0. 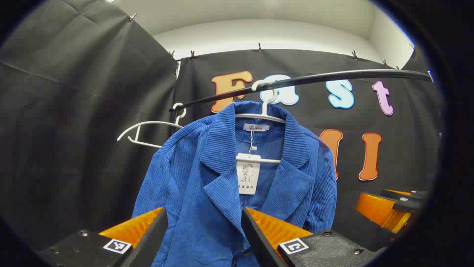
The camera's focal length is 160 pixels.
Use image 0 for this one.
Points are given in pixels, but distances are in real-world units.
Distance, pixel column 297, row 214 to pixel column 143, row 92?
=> 996 millimetres
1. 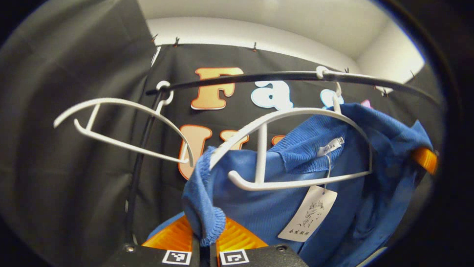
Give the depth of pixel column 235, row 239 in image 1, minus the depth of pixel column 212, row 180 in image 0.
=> -184 millimetres
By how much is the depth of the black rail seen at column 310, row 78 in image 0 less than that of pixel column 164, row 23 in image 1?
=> 1268 millimetres
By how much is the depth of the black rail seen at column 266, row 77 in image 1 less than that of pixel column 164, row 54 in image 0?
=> 720 millimetres
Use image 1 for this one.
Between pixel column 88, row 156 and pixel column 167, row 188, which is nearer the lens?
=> Pixel column 88, row 156
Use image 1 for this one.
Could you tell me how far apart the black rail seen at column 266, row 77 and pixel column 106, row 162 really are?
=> 743 millimetres
